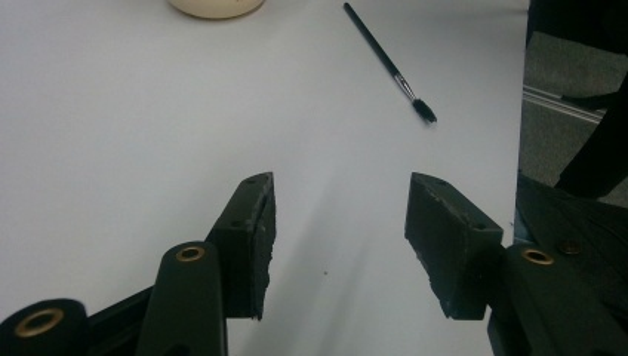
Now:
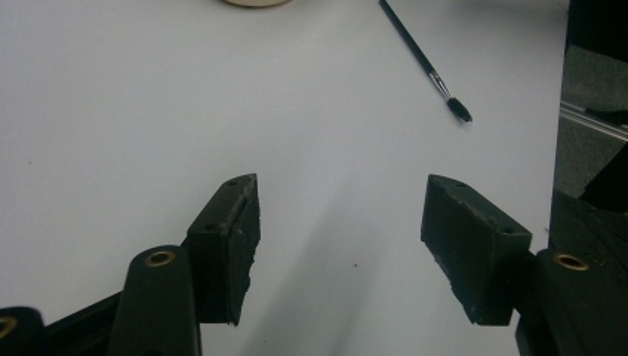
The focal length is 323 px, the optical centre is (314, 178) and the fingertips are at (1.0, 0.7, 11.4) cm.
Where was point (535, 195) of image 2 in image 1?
[501, 190]
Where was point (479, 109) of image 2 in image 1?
[442, 109]
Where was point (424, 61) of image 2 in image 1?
[389, 64]
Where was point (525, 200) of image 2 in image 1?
[492, 196]
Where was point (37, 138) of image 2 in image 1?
out of view
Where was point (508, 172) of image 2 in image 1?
[474, 170]
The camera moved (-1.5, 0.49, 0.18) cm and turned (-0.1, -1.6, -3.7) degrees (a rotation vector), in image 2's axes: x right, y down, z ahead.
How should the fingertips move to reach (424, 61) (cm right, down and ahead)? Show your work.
Match in image 1: (389, 64)
Lens distortion: small
Without the rotation = (389, 64) rotated by (0.1, 1.6, 3.7) degrees = (406, 68)
Disparity in x = 406 - 424 = -18 px
Pixels from centre = 406 - 314 = 92 px
Depth = (focal length * move right - pixels from centre * move ahead) / disparity = (323 * (-1.5) - 92 * 0.18) / (-18) = (-484.5 - 16.56) / (-18) = -501.06 / (-18) = 27.8 cm
Right of the camera = (x - centre x) * depth / focal length = (424 - 314) * 27.8 / 323 = 9.5 cm
Down from the camera = (y - centre y) * depth / focal length = (61 - 178) * 27.8 / 323 = -10.1 cm
Offset = (right, down, depth) - fingertips = (9.5, -10.1, 27.8) - (1.0, 0.7, 11.4) = (8.5, -10.8, 16.4) cm
Would closing now pinch that exact spot? no
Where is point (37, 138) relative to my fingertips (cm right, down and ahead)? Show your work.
Match in image 1: out of view, so can't triangulate
Estimated depth: about 20.8 cm
Right of the camera: about -18.0 cm
Down from the camera: about -2.6 cm
Offset = (right, down, depth) - fingertips = (-18.0, -2.6, 20.8) - (1.0, 0.7, 11.4) = (-19.0, -3.3, 9.4) cm
Would closing now pinch that exact spot? no
